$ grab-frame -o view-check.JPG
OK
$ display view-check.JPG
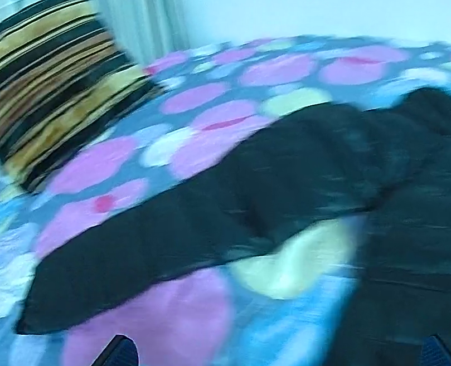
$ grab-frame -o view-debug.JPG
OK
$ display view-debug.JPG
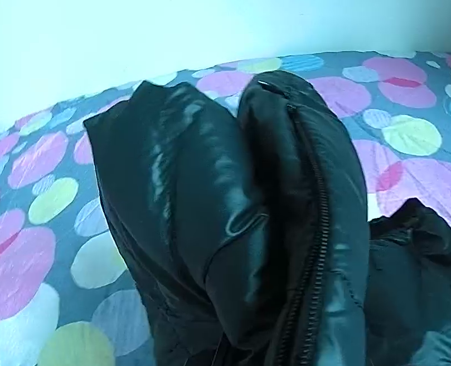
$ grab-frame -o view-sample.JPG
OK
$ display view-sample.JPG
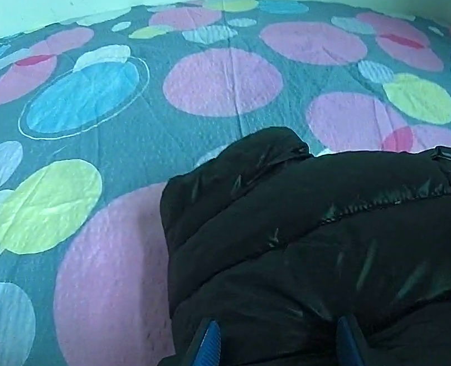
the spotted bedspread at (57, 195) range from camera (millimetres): 263
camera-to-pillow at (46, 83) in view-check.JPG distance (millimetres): 621
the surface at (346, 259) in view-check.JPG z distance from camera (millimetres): 250
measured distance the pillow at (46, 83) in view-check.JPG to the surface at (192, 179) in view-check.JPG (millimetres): 465
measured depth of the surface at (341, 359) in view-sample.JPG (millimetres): 89
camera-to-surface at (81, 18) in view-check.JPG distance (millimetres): 711
